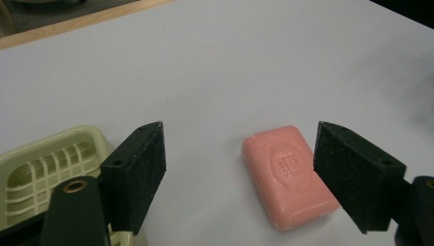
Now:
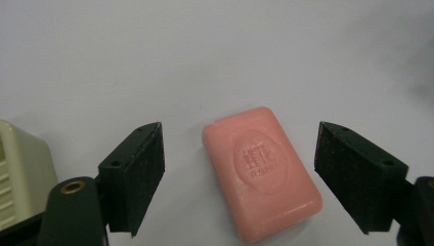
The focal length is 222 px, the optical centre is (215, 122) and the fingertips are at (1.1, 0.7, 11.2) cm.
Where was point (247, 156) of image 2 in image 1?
[280, 162]
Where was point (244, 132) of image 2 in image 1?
[277, 144]
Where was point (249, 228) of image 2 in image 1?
[284, 216]
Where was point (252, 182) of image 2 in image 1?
[285, 182]
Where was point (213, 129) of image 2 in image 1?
[252, 141]
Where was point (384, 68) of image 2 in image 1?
[388, 98]
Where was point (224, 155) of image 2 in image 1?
[263, 161]
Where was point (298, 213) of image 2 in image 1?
[321, 208]
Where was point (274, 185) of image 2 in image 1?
[302, 185]
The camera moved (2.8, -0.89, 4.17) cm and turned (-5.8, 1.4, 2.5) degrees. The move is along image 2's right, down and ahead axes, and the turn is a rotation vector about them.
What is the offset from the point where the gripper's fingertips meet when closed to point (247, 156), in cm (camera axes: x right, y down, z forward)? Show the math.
Match in image 1: (280, 162)
Lens distortion: small
Corrected for the turn = (280, 162) rotated by (5.8, -1.4, -2.5) degrees = (275, 136)
Parallax in x = 275 - 247 = 28 px
Pixels from centre = 275 - 215 = 60 px
Depth = (focal length × move right - pixels from centre × move ahead) / parallax = (222 × 2.8 - 60 × 4.17) / 28 = (621.6 - 250.2) / 28 = 371.4 / 28 = 13.3 cm
Right of the camera = (x - centre x) × depth / focal length = (247 - 215) × 13.3 / 222 = 1.9 cm
Down from the camera = (y - centre y) × depth / focal length = (156 - 122) × 13.3 / 222 = 2.0 cm
From the fingertips = (right, down, depth) - fingertips = (1.9, 2.0, 13.3) - (1.1, 0.7, 11.2) = (0.8, 1.3, 2.1) cm
Is that point where the fingertips would close? no
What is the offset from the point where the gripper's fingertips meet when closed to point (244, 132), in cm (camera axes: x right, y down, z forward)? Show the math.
Match in image 1: (277, 144)
Lens distortion: small
Corrected for the turn = (277, 144) rotated by (5.8, -1.4, -2.5) degrees = (271, 119)
Parallax in x = 271 - 244 = 27 px
Pixels from centre = 271 - 215 = 56 px
Depth = (focal length × move right - pixels from centre × move ahead) / parallax = (222 × 2.8 - 56 × 4.17) / 27 = (621.6 - 233.52) / 27 = 388.08 / 27 = 14.4 cm
Right of the camera = (x - centre x) × depth / focal length = (244 - 215) × 14.4 / 222 = 1.9 cm
Down from the camera = (y - centre y) × depth / focal length = (132 - 122) × 14.4 / 222 = 0.6 cm
From the fingertips = (right, down, depth) - fingertips = (1.9, 0.6, 14.4) - (1.1, 0.7, 11.2) = (0.8, -0.1, 3.2) cm
Is that point where the fingertips would close? no
